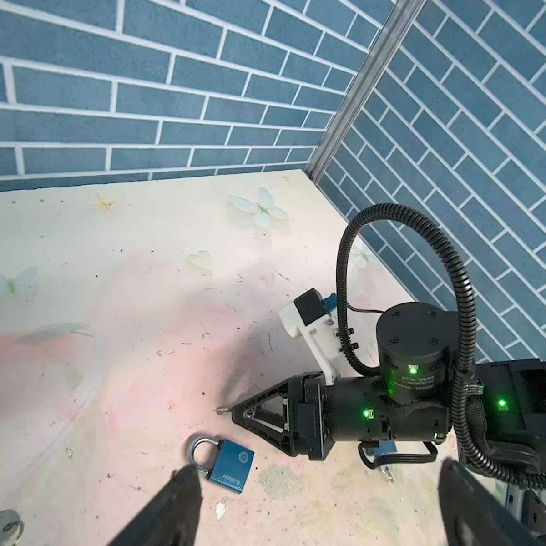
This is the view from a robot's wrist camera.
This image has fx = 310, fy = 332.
Question: A tool is carried from the small silver key @ (1, 522) straight over to the blue metal padlock. Does it head left or right in the picture?
Answer: right

Question: Would it be wrong to say the small silver key @ (1, 522) is in the right half of the picture?
Answer: yes

Question: To keep clear of the blue metal padlock, which way should the gripper head, right or left, from the camera's view?
Answer: right

